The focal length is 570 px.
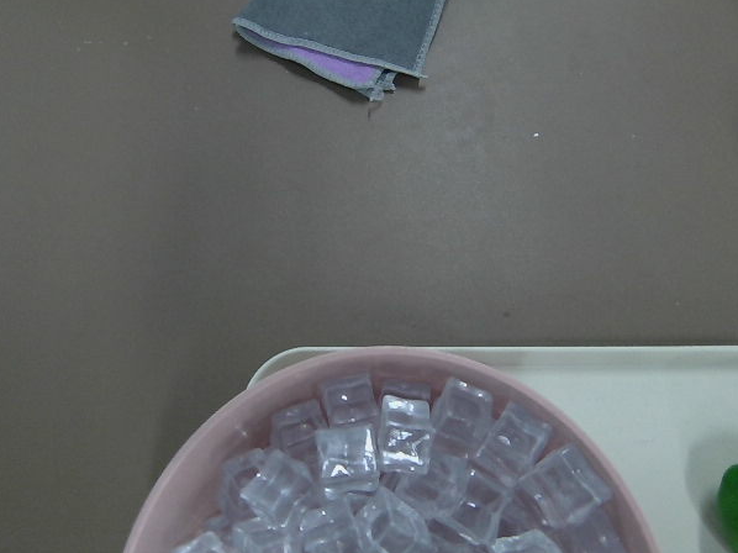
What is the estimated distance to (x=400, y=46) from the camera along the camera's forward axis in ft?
1.276

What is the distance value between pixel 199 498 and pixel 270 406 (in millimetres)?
51

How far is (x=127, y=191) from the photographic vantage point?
366mm

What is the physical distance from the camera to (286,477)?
0.789 ft

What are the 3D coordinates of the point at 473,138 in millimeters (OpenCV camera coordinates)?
(68, -90, 371)

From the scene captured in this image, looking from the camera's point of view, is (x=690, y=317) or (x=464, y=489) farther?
(x=690, y=317)

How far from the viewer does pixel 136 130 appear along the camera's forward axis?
380 mm

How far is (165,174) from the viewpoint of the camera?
36.9 cm

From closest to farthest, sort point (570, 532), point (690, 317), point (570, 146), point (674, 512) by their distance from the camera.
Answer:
point (570, 532) < point (674, 512) < point (690, 317) < point (570, 146)

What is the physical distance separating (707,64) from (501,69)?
13.9cm

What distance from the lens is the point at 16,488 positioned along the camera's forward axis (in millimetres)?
310

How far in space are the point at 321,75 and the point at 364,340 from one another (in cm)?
18.4

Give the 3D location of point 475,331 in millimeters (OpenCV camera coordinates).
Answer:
(62, 32, 331)

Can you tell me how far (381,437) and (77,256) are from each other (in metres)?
0.234

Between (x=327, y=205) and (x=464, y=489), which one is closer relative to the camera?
(x=464, y=489)

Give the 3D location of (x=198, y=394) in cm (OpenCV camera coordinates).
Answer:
(-9.7, 6.7, 32.4)

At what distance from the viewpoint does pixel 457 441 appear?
23.5 cm

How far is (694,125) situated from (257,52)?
0.296 metres

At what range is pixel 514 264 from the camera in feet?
1.127

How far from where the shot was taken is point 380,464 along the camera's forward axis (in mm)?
233

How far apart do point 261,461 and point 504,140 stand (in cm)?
24.8

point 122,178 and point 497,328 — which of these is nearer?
point 497,328

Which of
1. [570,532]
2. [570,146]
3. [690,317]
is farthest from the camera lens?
[570,146]
